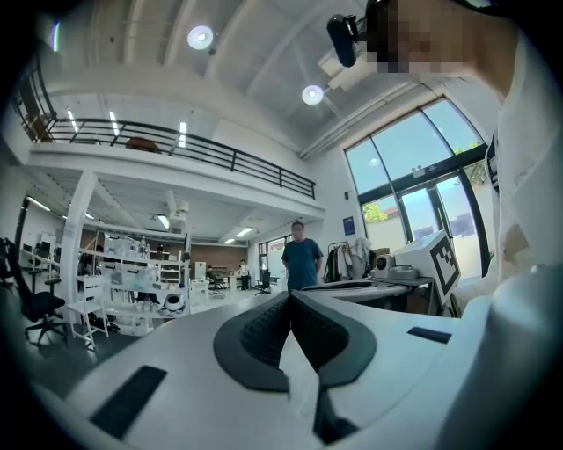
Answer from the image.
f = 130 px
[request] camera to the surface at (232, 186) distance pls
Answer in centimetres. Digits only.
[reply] 248
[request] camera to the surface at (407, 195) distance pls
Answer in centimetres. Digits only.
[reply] 249
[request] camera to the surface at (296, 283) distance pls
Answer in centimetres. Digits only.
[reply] 188
